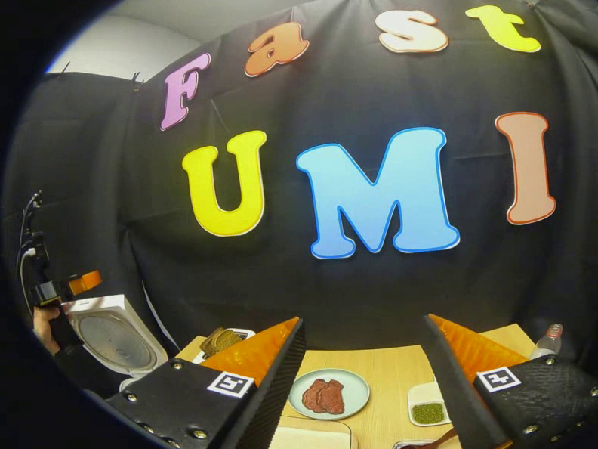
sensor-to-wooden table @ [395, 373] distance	0.48 m
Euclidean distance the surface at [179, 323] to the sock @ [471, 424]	Not in view
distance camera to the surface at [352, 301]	0.59 m
